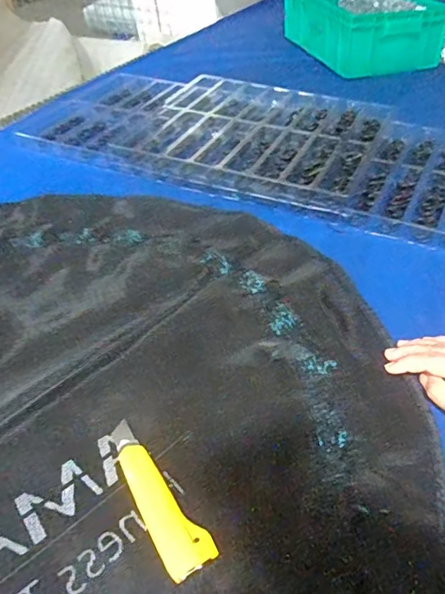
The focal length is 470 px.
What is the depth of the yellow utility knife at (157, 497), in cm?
44.0
